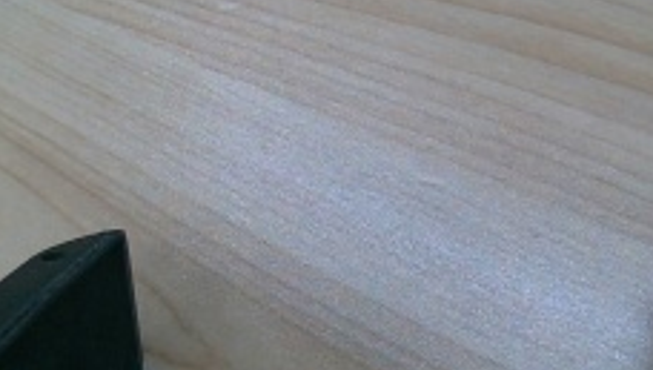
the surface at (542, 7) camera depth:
0.130 m
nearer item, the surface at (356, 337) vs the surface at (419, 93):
The surface at (356, 337)
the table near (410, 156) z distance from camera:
0.114 m
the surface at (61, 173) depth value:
0.117 m
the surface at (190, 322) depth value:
0.101 m
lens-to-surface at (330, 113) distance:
0.120 m
